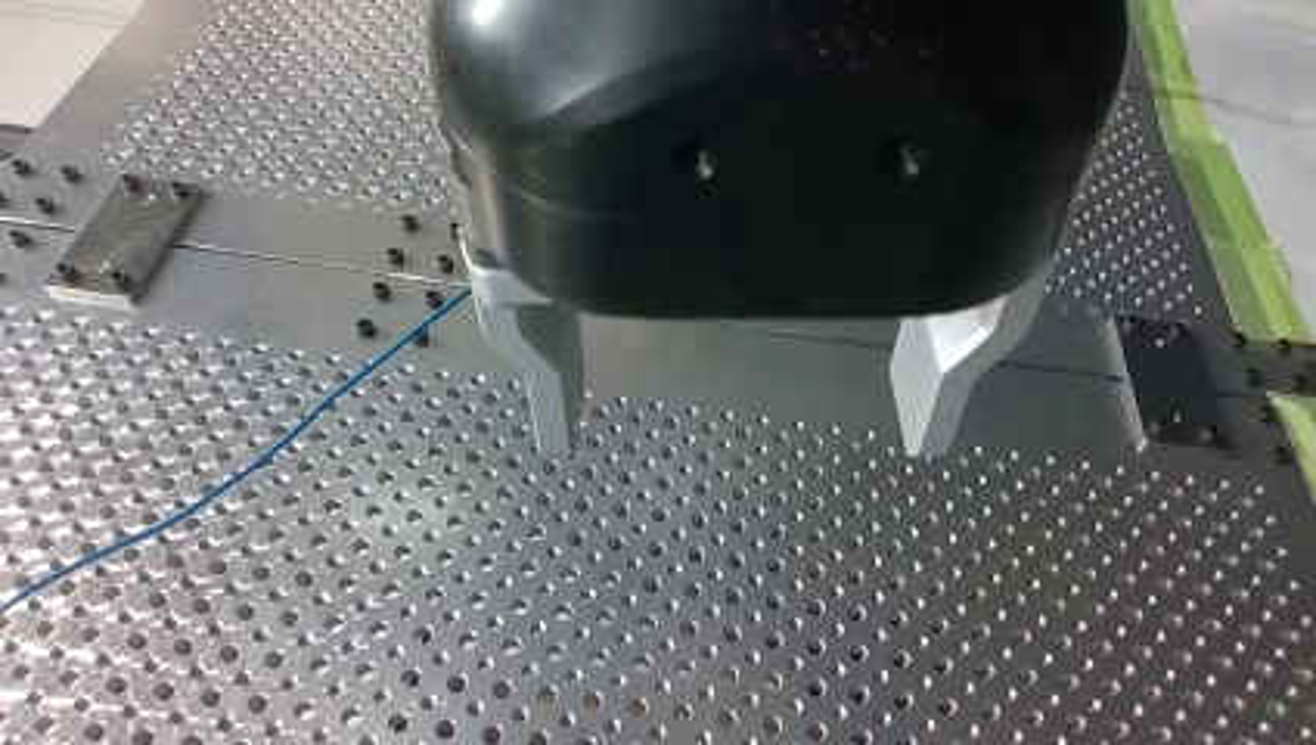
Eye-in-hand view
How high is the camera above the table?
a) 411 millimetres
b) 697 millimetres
a
